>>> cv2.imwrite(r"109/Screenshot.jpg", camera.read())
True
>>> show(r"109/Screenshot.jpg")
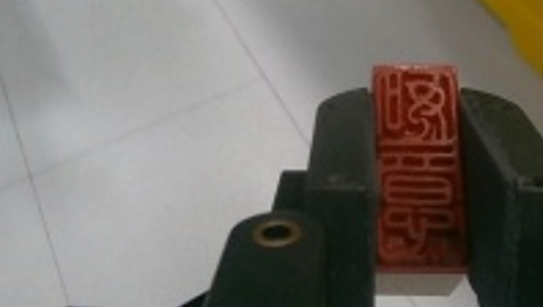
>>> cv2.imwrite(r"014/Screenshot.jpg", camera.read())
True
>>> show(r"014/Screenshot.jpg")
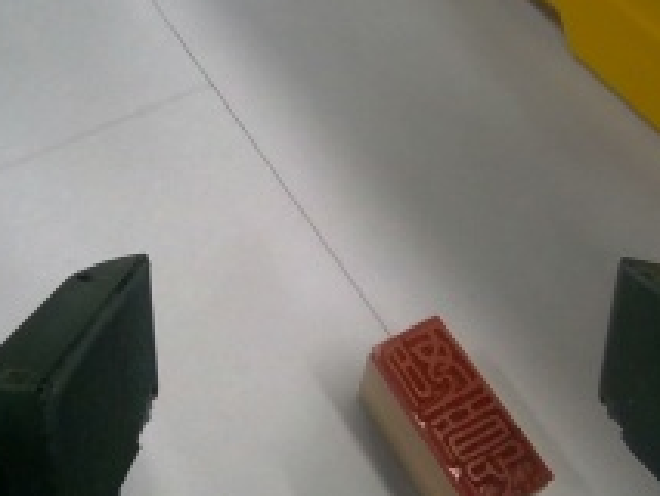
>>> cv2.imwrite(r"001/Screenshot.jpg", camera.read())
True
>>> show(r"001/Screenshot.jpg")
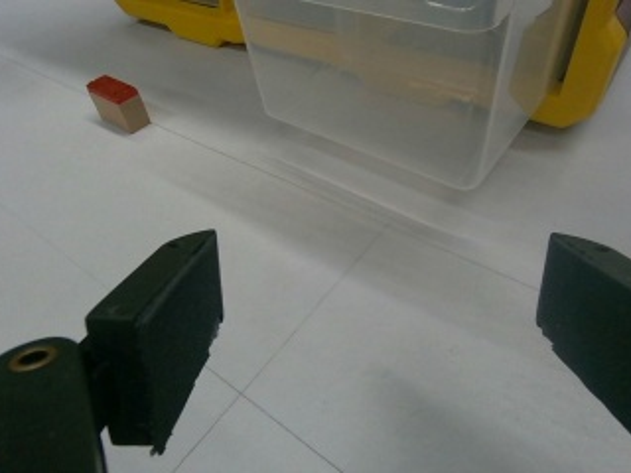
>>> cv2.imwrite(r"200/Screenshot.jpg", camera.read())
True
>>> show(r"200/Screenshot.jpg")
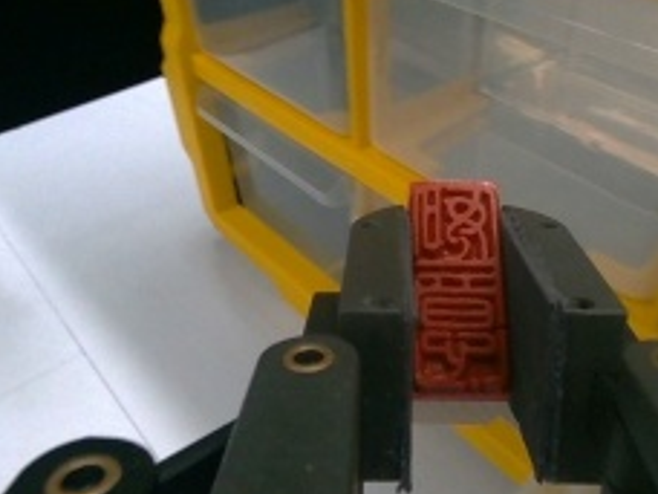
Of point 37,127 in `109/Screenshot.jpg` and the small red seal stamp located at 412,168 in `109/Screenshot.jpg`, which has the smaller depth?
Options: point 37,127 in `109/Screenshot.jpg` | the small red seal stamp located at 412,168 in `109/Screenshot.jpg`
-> the small red seal stamp located at 412,168 in `109/Screenshot.jpg`
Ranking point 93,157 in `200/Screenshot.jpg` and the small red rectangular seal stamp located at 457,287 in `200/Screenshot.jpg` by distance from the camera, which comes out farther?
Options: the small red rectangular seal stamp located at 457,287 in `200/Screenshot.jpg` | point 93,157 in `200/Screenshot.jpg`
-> point 93,157 in `200/Screenshot.jpg`
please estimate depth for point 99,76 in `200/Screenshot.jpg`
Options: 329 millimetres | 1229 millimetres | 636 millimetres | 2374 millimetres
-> 636 millimetres
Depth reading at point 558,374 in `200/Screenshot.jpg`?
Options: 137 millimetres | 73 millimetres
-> 73 millimetres
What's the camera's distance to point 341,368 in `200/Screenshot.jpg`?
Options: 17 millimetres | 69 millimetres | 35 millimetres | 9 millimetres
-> 69 millimetres
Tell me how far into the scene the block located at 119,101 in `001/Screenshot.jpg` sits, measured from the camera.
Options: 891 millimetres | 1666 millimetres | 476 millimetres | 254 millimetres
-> 254 millimetres
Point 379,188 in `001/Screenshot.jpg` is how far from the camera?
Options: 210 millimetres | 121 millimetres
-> 210 millimetres
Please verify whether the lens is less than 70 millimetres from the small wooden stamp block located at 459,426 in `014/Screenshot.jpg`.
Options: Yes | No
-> No
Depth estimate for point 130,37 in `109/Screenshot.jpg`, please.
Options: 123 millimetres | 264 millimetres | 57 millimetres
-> 264 millimetres
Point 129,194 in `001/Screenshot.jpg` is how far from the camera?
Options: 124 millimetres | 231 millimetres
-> 231 millimetres
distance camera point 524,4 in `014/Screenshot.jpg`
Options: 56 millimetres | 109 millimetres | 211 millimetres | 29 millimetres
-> 211 millimetres
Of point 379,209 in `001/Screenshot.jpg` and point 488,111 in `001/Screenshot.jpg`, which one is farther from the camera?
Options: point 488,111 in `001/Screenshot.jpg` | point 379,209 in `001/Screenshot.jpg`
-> point 379,209 in `001/Screenshot.jpg`
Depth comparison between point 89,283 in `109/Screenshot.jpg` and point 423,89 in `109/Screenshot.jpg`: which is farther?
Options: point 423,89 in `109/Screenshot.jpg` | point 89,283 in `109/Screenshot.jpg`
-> point 89,283 in `109/Screenshot.jpg`
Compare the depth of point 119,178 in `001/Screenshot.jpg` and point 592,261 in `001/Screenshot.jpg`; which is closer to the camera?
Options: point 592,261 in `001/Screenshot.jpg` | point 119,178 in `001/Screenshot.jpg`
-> point 592,261 in `001/Screenshot.jpg`
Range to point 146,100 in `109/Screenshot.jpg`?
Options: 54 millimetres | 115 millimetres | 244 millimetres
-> 244 millimetres
